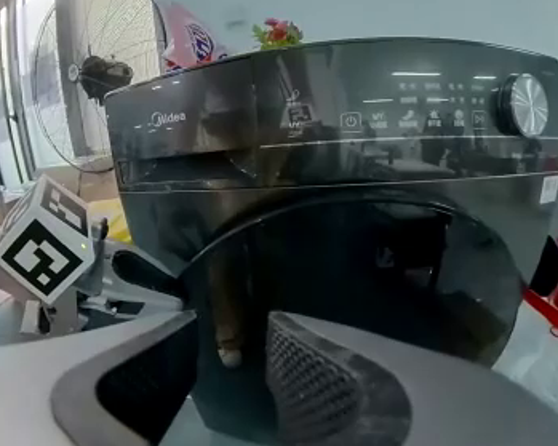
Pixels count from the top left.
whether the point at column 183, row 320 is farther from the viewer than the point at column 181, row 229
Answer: nope
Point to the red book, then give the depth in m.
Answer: not in frame
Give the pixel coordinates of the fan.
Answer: column 107, row 35
